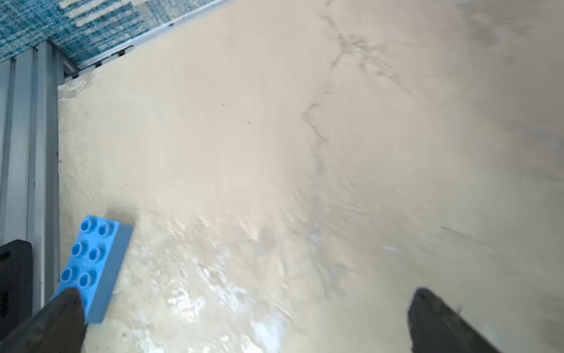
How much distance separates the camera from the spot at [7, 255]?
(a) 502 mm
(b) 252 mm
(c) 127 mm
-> (b)
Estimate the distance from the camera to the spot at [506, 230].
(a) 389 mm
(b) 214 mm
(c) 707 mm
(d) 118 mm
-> (b)
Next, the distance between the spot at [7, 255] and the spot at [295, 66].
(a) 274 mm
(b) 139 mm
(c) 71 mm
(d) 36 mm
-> (a)
